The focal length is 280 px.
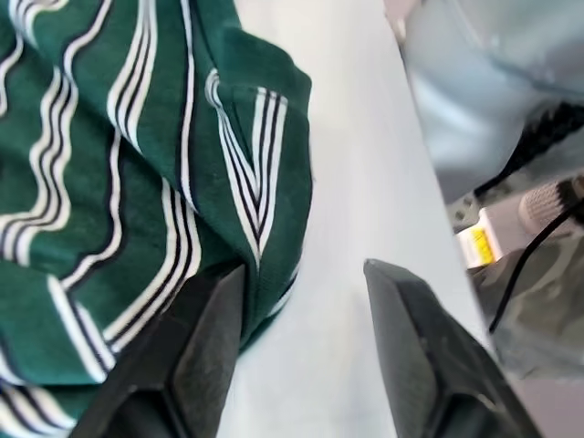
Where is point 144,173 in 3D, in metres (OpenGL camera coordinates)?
(-0.057, 0.023, -0.102)

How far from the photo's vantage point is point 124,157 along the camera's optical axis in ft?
0.335

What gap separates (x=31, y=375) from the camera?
0.239ft

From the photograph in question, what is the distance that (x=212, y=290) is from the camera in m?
0.069

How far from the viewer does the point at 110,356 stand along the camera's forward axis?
77 mm

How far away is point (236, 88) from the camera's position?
116mm

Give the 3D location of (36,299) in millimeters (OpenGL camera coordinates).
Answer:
(-75, -18, -79)

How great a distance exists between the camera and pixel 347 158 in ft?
0.473

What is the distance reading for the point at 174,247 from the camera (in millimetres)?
96

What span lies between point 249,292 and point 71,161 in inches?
3.18

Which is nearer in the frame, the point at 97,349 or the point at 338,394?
the point at 97,349

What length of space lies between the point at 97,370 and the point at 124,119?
3.27 inches

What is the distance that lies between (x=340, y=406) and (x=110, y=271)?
9.4 cm

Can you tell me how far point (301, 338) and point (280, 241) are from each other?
0.131 ft

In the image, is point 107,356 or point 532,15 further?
point 532,15

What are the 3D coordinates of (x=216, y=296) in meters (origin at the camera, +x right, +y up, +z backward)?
(-0.020, -0.015, -0.069)

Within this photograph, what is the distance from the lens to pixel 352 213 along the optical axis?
134 mm

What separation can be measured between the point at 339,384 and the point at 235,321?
2.09 inches

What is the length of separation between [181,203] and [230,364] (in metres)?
0.058

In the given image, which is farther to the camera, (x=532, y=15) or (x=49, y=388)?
(x=532, y=15)

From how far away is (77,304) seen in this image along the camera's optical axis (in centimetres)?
8.0
